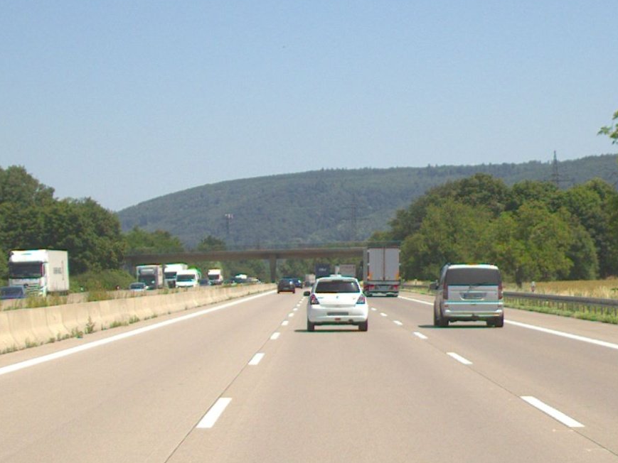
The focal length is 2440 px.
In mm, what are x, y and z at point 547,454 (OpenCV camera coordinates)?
(2010, 1874, 20459)

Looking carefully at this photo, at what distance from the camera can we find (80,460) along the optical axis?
19.8m

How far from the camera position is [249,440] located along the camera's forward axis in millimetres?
22274

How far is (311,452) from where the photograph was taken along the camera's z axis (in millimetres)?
20928

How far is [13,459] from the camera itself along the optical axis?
20112mm

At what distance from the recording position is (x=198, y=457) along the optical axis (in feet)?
66.2

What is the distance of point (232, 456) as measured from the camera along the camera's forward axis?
20246 millimetres

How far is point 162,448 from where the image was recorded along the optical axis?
69.3ft

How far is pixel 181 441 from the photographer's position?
73.0 feet

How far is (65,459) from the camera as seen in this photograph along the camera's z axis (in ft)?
65.9

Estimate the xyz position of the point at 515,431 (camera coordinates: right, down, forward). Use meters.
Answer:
(2.00, 1.92, 23.45)
